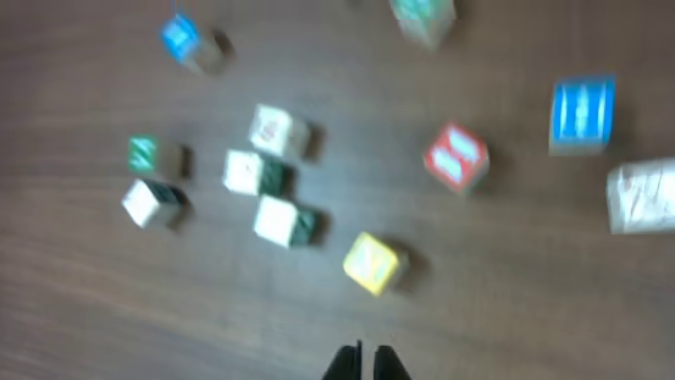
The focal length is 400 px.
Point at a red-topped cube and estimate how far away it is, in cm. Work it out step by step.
Location: (457, 158)
Opposite edges: (442, 181), (475, 136)
Size in the image = √((475 - 442)² + (181 - 136)²) = 56 px
Physical size ≈ 3.4 cm
Depth = focal length · physical size / size in the image = 400 · 3.4 / 56 = 24.3 cm
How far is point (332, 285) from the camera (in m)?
0.309
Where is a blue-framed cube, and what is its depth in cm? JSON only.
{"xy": [584, 99], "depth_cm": 22.8}
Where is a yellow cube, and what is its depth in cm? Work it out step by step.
Location: (375, 264)
Opposite edges: (350, 251), (397, 279)
Size in the image = √((397 - 350)² + (279 - 251)²) = 55 px
Physical size ≈ 3.7 cm
Depth = focal length · physical size / size in the image = 400 · 3.7 / 55 = 26.9 cm
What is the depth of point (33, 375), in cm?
42.7
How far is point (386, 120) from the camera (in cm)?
30.2
